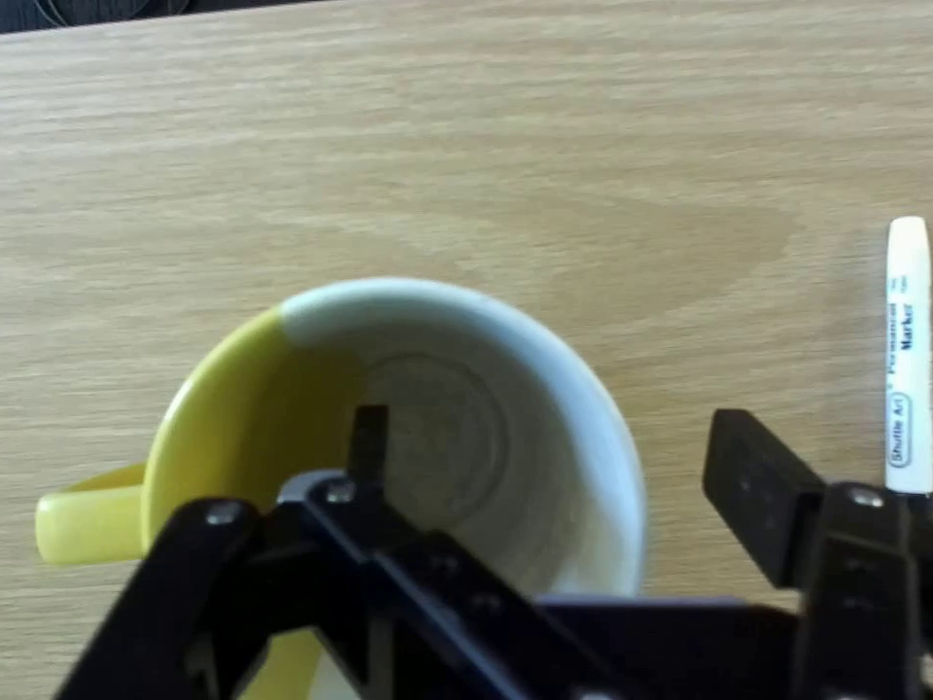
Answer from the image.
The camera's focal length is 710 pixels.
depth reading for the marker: 222 mm
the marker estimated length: 87 mm
